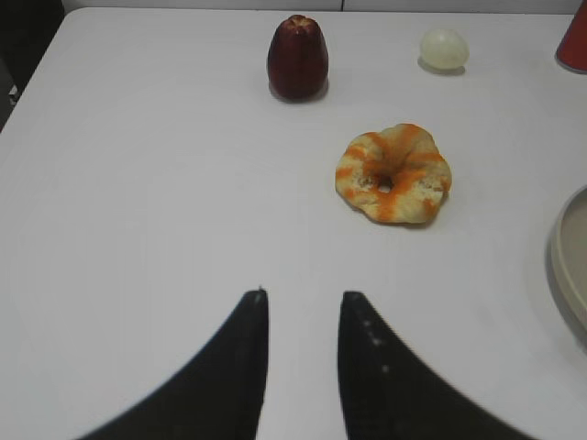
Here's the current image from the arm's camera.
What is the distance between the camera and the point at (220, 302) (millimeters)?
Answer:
346mm
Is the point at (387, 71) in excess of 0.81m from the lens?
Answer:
no
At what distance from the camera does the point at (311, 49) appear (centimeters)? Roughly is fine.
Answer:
46cm
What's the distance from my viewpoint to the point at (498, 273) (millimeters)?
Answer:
375mm
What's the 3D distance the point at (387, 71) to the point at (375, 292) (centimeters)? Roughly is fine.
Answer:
30cm
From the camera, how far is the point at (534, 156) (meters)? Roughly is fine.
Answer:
0.46m
